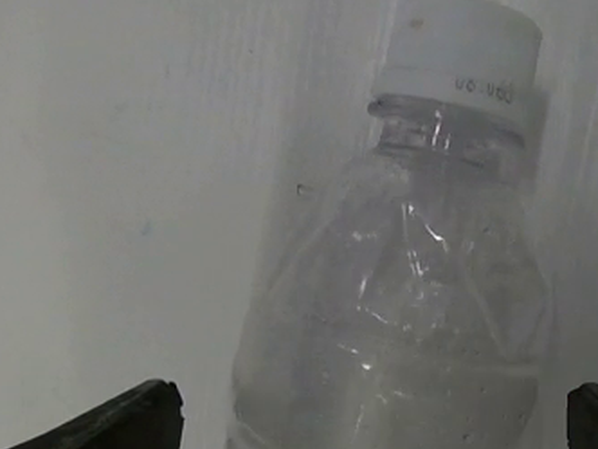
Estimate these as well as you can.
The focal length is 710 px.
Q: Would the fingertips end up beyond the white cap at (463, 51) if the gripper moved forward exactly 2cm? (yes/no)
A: No
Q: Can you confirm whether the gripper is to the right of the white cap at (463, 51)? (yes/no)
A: No
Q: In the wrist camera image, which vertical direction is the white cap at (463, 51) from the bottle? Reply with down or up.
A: Up
